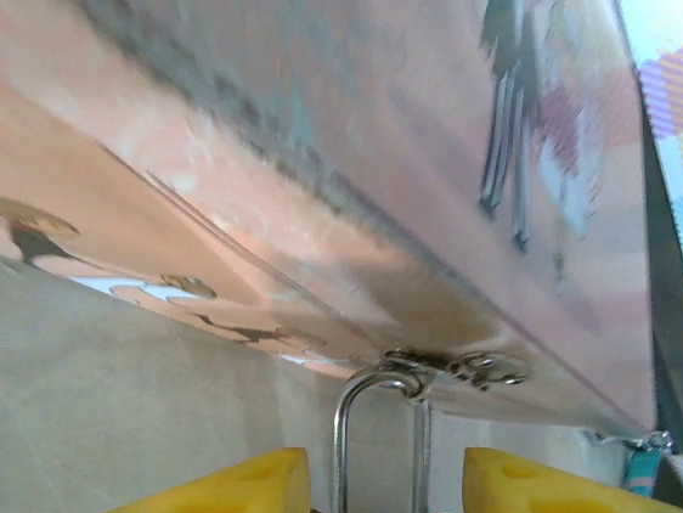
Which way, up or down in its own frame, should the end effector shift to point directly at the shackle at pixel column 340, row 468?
down

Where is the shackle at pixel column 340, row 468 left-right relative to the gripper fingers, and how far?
11 millimeters to the left

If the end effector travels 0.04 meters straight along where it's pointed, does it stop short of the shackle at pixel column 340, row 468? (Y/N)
N

